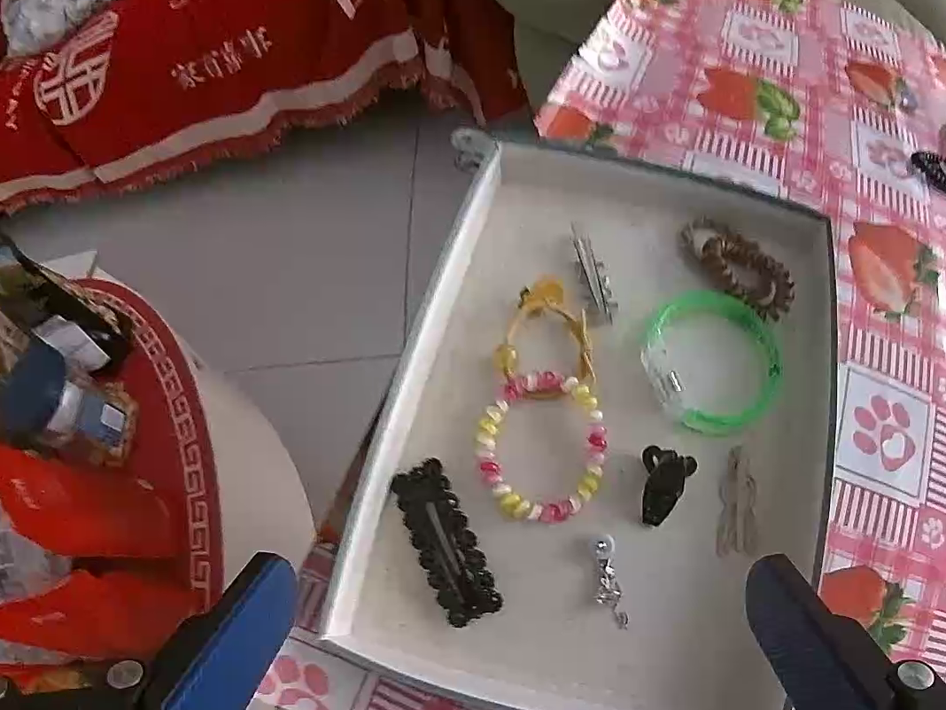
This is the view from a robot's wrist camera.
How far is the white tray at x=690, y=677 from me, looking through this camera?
around 8.9in
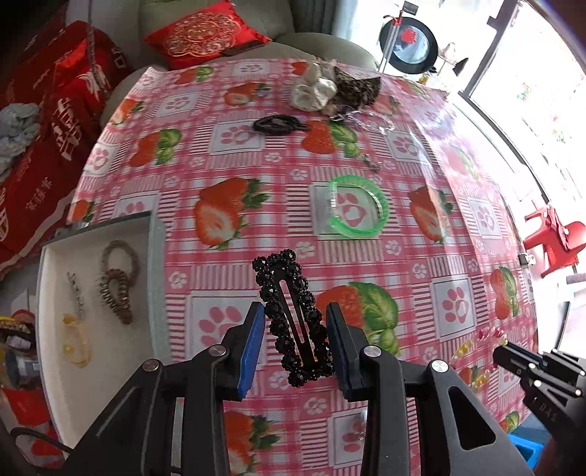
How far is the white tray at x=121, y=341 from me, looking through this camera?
around 6.5in
